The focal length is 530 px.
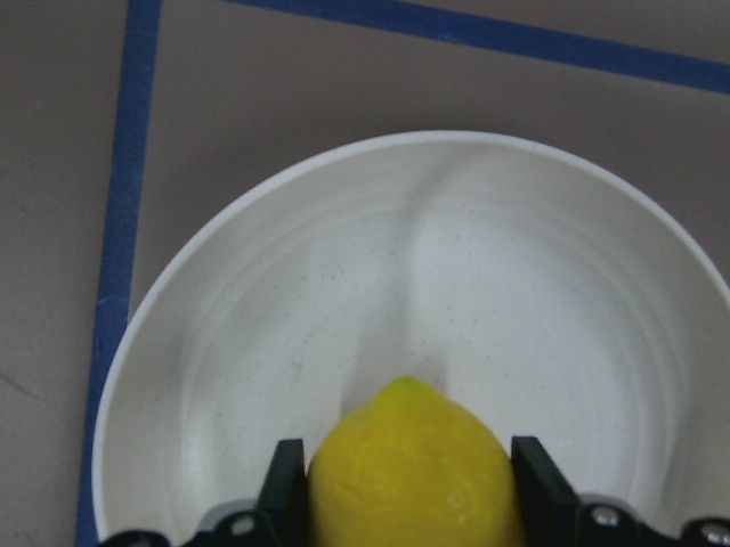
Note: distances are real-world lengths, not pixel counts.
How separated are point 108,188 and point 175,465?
0.089 m

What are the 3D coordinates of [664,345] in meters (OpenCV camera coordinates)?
(0.097, 0.024, 0.172)

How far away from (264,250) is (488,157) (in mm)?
71

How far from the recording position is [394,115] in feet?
0.556

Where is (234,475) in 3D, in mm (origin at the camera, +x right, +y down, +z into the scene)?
(-43, 65, 171)

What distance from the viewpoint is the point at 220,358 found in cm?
16.6

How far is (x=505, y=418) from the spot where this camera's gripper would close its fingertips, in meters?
0.040

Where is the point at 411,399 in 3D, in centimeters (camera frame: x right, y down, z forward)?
(1.2, 3.6, 15.0)

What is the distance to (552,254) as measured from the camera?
0.560 feet

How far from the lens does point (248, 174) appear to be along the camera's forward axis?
168mm

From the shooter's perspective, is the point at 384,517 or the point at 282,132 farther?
the point at 282,132

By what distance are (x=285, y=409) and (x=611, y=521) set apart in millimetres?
100

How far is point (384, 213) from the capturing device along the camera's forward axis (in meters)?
0.165

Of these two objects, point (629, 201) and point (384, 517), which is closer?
point (384, 517)

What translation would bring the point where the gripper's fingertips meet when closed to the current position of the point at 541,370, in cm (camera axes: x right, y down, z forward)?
(4.6, -2.5, 1.7)

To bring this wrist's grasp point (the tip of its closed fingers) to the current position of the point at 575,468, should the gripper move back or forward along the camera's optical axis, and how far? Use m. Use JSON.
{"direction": "forward", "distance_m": 0.021}

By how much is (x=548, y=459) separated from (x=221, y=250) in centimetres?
10.4

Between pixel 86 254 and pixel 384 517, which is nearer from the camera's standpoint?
pixel 384 517

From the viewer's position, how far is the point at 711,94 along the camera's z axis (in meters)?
0.176

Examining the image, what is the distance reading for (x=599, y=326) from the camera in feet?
0.574

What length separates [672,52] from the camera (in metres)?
0.174

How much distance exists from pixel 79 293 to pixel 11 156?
0.046 m

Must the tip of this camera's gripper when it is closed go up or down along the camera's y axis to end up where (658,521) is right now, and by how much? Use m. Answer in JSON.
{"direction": "down", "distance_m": 0.027}

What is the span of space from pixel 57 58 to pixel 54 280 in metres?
0.068

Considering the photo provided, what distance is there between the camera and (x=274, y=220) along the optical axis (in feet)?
0.504

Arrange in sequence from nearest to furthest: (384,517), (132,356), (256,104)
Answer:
(384,517) → (132,356) → (256,104)

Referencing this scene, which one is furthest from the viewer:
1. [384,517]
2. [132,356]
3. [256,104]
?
[256,104]
